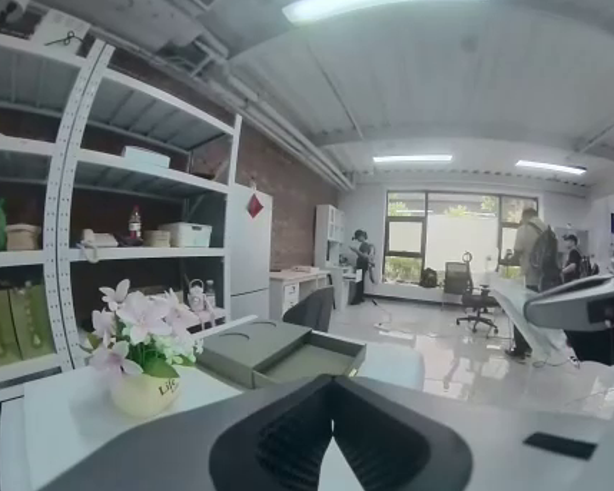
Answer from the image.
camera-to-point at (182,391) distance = 0.31 meters
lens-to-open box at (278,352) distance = 0.41 meters
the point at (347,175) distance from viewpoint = 5.01 meters
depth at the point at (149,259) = 1.50 meters
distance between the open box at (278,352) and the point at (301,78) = 2.67 meters
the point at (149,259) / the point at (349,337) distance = 2.31 meters
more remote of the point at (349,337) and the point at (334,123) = the point at (334,123)
